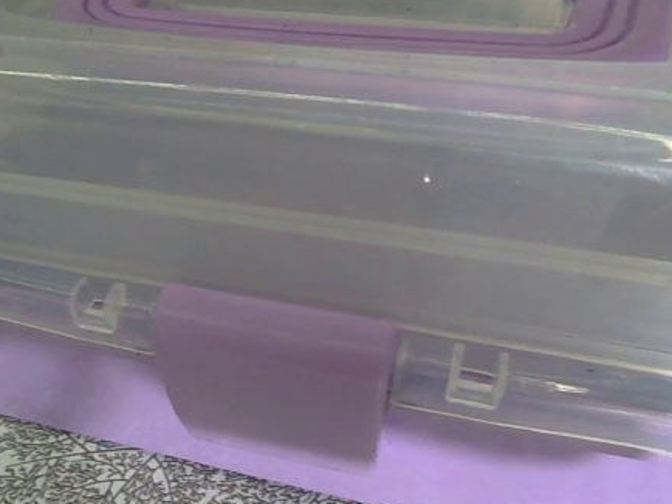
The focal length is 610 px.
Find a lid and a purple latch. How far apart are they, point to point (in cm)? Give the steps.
Lid: pixel (553, 221), depth ≈ 10.0 cm
Purple latch: pixel (282, 376), depth ≈ 11.9 cm
Difference in the image plane ≈ 5.3 cm
Depth difference = 11.9 − 10.0 = 1.9 cm
Distance = √(difference in the image plane² + depth difference²) = √(5.3² + 1.9²) = 5.6 cm
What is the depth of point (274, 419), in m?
0.130
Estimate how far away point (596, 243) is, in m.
0.100
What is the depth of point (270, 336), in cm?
11.5
